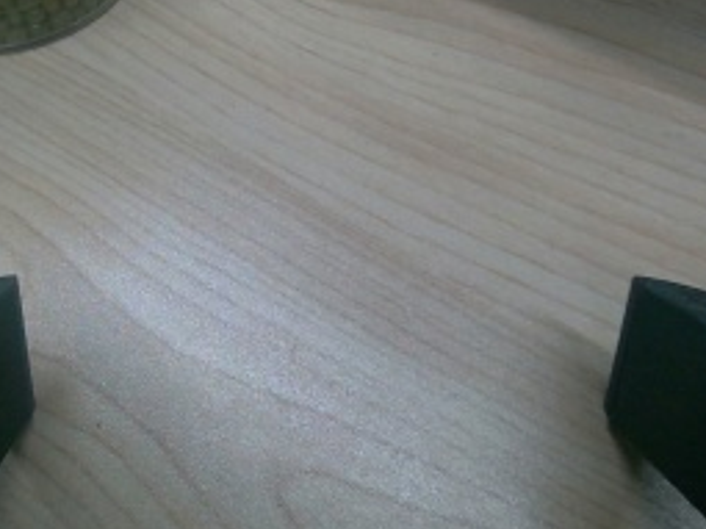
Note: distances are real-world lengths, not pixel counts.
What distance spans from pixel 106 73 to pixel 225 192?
0.037m

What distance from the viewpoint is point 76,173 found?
9.9cm

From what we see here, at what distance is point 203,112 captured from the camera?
0.353 ft

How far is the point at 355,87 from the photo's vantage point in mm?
114

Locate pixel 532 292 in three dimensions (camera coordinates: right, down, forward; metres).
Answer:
(0.027, 0.004, 0.098)

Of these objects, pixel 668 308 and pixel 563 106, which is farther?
pixel 563 106

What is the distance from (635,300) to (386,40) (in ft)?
0.231

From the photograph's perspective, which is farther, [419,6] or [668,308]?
[419,6]

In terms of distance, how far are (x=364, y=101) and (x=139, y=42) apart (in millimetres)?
46

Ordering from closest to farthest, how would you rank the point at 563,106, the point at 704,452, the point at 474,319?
the point at 704,452
the point at 474,319
the point at 563,106

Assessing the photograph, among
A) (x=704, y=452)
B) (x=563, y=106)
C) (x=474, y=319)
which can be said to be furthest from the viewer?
(x=563, y=106)

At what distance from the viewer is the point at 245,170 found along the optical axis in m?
0.103

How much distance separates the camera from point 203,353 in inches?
3.42

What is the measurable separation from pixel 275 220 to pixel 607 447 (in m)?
0.058

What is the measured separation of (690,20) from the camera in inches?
5.17

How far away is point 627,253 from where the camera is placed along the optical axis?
10.3cm

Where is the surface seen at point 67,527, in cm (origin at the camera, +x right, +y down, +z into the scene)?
(-3.7, 3.4, 7.4)

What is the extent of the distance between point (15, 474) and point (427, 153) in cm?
8.2

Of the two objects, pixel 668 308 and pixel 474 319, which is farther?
pixel 474 319

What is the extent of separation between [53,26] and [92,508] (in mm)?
88

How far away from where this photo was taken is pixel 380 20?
0.123 meters

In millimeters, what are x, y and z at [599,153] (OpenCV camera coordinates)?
(43, -19, 112)

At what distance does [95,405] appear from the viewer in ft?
0.267
